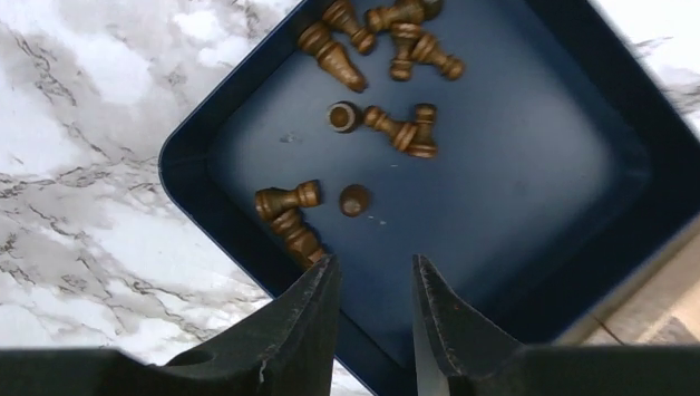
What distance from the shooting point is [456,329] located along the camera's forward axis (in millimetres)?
85

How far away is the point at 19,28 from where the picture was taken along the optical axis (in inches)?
10.47

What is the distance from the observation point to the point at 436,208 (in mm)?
261

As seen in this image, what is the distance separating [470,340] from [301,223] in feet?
0.61

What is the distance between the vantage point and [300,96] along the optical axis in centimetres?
25.7

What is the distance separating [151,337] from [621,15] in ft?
1.03

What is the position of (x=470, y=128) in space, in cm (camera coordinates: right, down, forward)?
(6.5, -3.7, 25.3)

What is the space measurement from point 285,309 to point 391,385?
163 millimetres

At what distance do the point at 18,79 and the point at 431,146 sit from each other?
219mm

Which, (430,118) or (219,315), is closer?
(430,118)

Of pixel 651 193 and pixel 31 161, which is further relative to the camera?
pixel 31 161

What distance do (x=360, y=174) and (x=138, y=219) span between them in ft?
0.41

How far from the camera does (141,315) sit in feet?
0.94

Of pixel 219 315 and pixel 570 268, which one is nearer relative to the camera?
pixel 570 268

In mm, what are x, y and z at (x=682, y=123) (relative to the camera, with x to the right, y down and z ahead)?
(141, -32, 190)

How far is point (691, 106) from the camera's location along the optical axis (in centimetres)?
24.3

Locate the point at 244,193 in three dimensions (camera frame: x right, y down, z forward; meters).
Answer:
(-0.056, -0.002, 0.266)

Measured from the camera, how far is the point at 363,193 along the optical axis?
25.9cm

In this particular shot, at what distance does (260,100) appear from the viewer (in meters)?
0.26

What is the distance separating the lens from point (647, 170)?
247 mm

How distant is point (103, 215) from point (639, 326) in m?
0.29
